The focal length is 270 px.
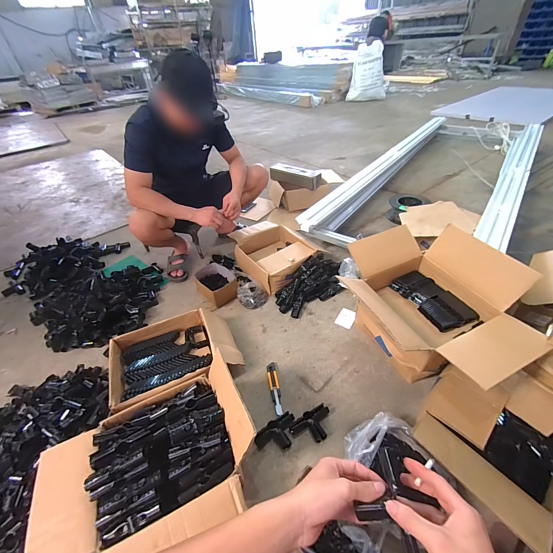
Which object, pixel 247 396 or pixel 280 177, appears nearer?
pixel 247 396

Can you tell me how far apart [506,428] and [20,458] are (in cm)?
128.7

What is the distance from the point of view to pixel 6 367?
1060 millimetres

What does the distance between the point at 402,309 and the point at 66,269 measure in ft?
5.17

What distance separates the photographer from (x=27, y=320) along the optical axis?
4.024 ft

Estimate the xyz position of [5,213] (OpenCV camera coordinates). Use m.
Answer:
(-2.074, -0.481, 2.088)

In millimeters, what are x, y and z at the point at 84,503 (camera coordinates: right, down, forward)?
(-424, 501, 602)

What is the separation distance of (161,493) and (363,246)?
2.917ft

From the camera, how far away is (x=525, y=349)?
0.69m

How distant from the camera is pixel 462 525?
30.9 centimetres

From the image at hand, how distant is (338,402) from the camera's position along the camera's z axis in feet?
2.91

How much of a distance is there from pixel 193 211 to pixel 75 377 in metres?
0.75

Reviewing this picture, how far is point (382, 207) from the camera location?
5.792 feet

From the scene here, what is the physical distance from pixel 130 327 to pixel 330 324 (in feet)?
2.79

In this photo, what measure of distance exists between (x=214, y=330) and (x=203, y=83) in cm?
86.9

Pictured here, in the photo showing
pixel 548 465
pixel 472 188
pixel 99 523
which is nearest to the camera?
pixel 99 523

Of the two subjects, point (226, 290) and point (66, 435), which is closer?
point (66, 435)

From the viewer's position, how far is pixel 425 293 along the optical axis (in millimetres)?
948

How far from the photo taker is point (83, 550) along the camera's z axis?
0.56m

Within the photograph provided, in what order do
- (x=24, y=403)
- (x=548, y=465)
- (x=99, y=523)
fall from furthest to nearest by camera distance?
(x=24, y=403)
(x=548, y=465)
(x=99, y=523)

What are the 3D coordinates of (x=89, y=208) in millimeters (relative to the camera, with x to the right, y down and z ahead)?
(-1450, -527, 2107)

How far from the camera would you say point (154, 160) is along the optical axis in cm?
115.5

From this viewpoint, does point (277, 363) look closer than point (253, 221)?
Yes
